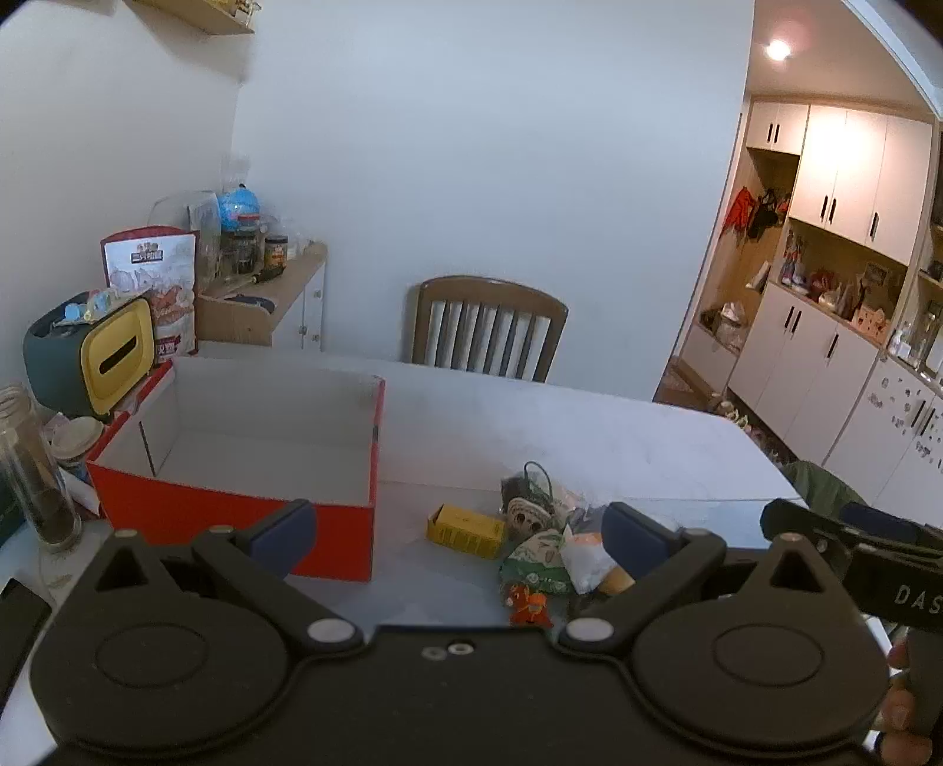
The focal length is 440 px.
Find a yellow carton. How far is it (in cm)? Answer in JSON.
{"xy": [463, 530], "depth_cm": 42.8}
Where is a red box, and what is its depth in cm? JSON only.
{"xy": [224, 440], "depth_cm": 50.2}
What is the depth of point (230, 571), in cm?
7.3
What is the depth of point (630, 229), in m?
1.29
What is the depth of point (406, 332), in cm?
141.1
